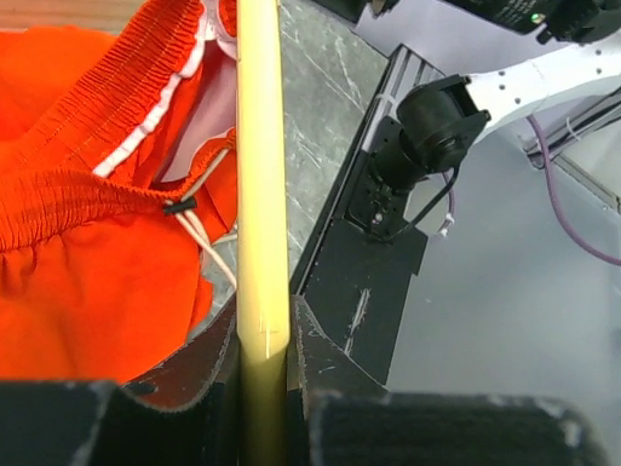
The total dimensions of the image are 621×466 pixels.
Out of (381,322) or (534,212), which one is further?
(534,212)

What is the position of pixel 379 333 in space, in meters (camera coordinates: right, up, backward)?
(0.072, -0.106, -0.500)

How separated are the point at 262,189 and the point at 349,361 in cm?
4.3

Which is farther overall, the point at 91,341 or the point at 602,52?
the point at 602,52

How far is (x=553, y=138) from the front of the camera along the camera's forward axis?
0.790 metres

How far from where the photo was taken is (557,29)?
0.358m

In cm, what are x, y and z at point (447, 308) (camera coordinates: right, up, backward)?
(16.3, -9.0, -56.9)

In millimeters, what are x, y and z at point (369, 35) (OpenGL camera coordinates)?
(96, 320, -780)

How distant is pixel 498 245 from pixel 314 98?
0.326m

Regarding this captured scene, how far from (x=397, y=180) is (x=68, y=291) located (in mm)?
392

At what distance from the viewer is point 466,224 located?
0.660m

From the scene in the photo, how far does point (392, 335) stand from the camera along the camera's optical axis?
508 mm

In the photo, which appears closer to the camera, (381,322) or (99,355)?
(99,355)

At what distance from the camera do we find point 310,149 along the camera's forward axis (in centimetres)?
58.2

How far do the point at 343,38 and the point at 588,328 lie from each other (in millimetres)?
561

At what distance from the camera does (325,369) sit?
0.085 m

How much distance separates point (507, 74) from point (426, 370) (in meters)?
0.325

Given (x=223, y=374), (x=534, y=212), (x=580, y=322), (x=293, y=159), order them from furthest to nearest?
(x=534, y=212), (x=580, y=322), (x=293, y=159), (x=223, y=374)

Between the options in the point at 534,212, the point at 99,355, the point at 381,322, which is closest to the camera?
the point at 99,355

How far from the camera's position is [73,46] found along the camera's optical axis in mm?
424

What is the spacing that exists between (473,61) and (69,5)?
23.31 inches

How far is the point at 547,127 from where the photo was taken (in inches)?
31.28

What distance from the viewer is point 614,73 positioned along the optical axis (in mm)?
518
